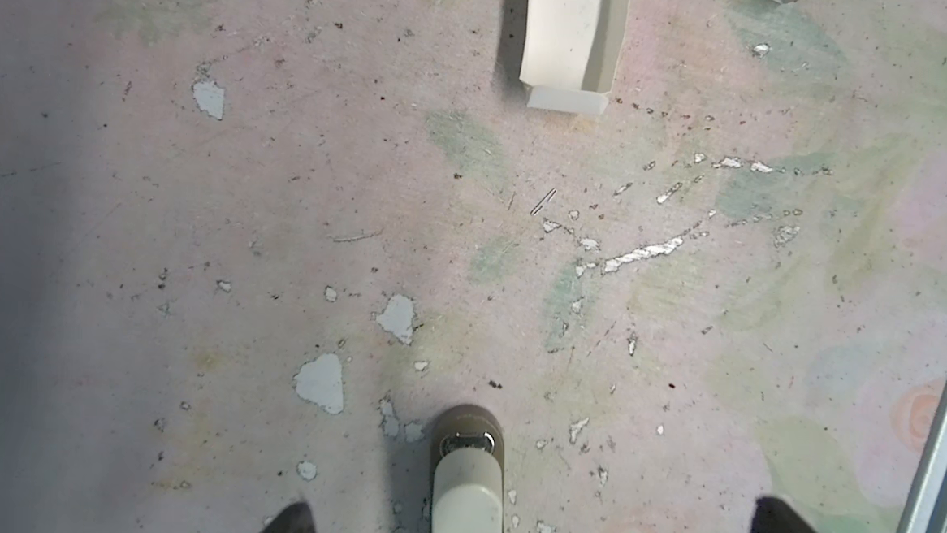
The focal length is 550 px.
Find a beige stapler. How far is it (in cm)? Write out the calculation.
Pixel: (466, 521)
Endpoints: (430, 515), (504, 516)
Size in pixels = √((504 − 430)² + (516 − 515)²) = 74 px
Physical size ≈ 2.4 cm
Depth = focal length × physical size / size in pixels = 550 × 2.4 / 74 = 17.8 cm
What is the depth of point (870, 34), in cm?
20.9
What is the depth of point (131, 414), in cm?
19.2
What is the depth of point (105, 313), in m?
0.19
